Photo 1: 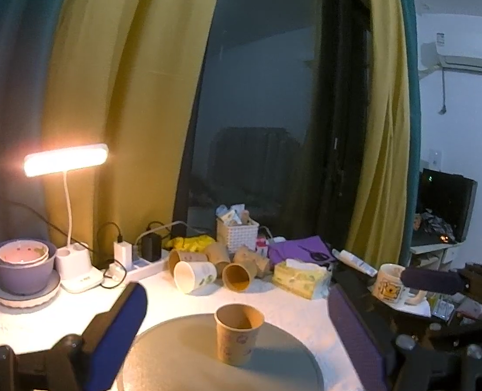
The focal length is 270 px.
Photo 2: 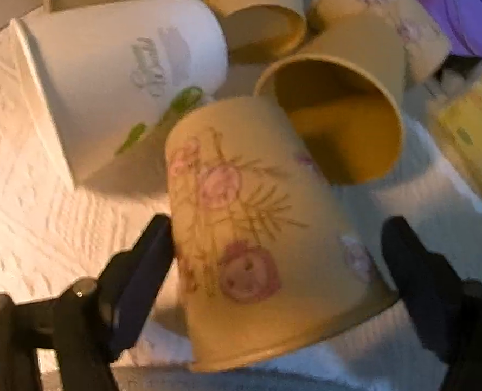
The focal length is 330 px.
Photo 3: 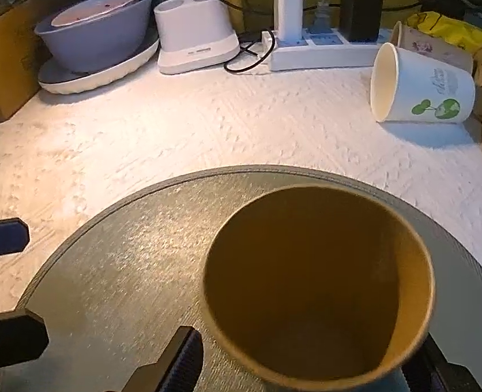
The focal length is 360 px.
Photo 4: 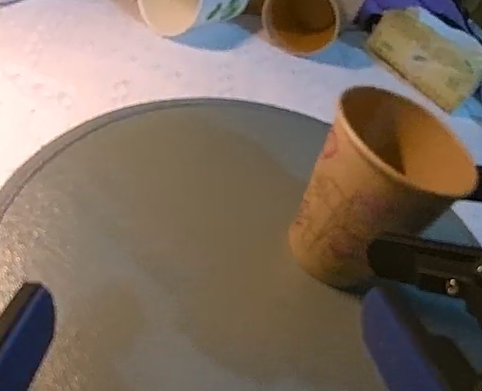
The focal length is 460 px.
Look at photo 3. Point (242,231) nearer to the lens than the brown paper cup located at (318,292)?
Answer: Yes
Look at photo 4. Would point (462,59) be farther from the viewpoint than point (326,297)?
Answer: Yes
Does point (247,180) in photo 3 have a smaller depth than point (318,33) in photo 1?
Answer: Yes
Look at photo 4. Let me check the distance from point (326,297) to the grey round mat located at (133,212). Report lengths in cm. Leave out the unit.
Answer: 10.5
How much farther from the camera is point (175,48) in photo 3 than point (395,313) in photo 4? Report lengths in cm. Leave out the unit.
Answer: 32.3
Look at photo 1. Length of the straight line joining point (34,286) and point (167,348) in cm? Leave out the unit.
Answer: 29.8
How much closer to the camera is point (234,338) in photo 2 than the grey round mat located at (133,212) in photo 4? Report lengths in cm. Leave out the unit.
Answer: 14.3
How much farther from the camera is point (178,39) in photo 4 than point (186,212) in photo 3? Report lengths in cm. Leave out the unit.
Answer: 11.9
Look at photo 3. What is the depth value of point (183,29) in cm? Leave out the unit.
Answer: 41.1
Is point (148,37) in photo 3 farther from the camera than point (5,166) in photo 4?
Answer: Yes
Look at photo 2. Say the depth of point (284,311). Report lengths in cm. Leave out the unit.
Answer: 7.5
